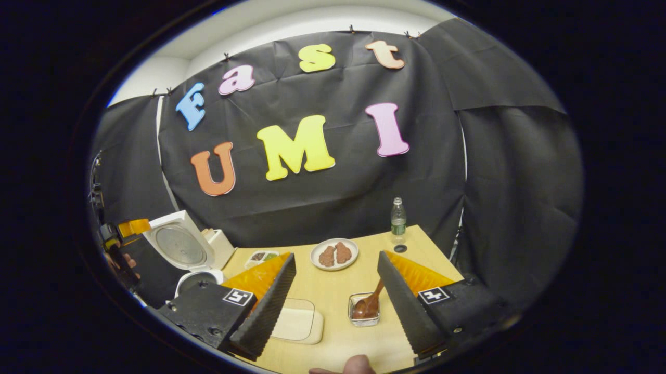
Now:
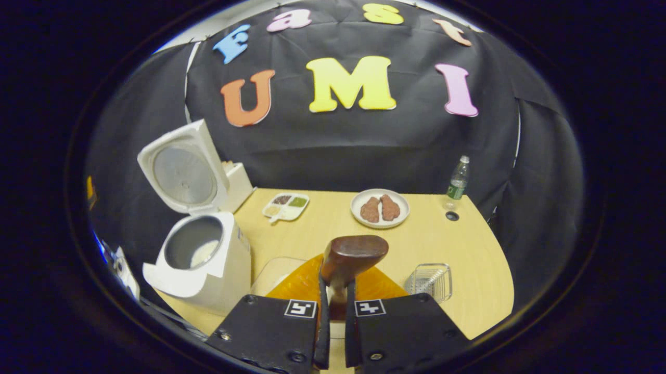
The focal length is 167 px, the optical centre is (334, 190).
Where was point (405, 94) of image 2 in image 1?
[341, 149]
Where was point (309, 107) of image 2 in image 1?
[266, 177]
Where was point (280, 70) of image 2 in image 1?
[237, 141]
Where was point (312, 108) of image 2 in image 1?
[268, 177]
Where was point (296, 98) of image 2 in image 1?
[254, 169]
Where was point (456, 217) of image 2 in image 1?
[404, 248]
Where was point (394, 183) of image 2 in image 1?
[349, 228]
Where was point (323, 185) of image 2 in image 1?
[290, 239]
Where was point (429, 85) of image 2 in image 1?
[361, 134]
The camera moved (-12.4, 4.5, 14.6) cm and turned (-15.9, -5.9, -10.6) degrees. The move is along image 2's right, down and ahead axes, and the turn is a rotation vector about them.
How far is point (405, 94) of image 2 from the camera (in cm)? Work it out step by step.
In image 1: (341, 149)
Lens distortion: too large to triangulate
Depth ≈ 54.3 cm
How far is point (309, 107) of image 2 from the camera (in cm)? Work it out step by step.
In image 1: (266, 177)
Lens distortion: too large to triangulate
Depth ≈ 62.9 cm
